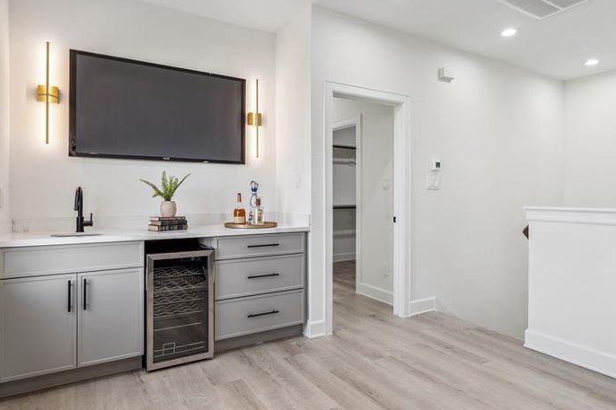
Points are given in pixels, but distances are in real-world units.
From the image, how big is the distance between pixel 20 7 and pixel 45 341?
226 cm

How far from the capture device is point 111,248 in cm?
238

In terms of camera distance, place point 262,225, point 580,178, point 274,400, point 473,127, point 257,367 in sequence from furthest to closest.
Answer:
point 580,178
point 473,127
point 262,225
point 257,367
point 274,400

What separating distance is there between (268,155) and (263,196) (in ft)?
1.27

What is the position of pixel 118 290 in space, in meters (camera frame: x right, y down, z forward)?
(-1.21, 0.54, 2.40)

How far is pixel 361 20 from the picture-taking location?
11.3 feet

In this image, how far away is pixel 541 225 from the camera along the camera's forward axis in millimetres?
2968

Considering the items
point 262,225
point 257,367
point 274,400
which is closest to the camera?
point 274,400

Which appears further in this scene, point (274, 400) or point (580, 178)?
point (580, 178)

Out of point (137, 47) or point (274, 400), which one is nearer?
point (274, 400)

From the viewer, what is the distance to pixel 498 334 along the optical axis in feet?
10.9

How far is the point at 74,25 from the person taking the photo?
9.12 ft

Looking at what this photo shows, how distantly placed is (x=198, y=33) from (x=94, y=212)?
173 cm

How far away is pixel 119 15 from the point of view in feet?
9.67

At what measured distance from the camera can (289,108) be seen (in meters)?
3.40

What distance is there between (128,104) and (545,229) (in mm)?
3354

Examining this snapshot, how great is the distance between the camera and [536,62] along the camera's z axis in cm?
462

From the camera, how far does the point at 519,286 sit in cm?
471

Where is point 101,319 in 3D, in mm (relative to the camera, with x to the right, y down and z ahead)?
(-1294, 717, 2345)

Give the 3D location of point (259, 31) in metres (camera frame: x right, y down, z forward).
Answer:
(-0.46, -1.63, 3.58)

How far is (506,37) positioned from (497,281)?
2.65 metres

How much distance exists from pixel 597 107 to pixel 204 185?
16.9ft
